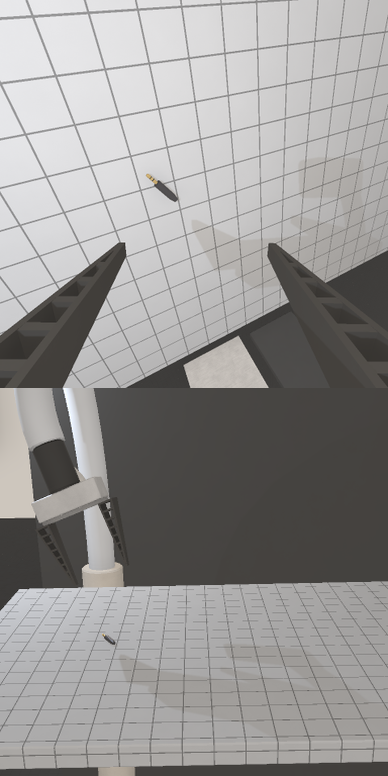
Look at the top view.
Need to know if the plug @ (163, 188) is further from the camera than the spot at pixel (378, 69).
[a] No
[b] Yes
[a] No

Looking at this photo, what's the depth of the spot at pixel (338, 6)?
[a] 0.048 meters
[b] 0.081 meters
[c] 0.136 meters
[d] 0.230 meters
[d] 0.230 meters

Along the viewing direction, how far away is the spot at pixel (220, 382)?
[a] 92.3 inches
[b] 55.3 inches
[b] 55.3 inches

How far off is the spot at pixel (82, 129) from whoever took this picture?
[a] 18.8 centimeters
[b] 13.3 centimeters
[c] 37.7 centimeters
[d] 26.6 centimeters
[a] 18.8 centimeters

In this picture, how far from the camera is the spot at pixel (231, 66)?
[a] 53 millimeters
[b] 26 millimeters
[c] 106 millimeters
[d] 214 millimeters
[d] 214 millimeters

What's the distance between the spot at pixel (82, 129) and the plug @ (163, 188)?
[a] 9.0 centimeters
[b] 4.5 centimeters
[a] 9.0 centimeters

